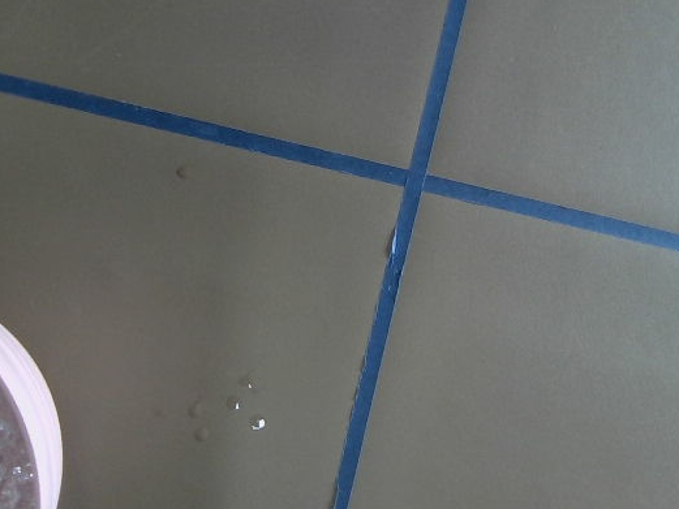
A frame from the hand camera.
Input: Taking 58 cm as the threshold, is the surface at (310, 396) beyond it from the camera? (yes/no)
Output: No.
Input: The surface at (587, 43) — depth, in cm?
Output: 34.7 cm.
Input: how far is the surface at (278, 11) from the surface at (35, 343) in real life
Use cm.
Output: 23.0 cm.
Input: How far is the surface at (278, 11) from where the picture was taken, in cm?
Output: 33.6 cm.
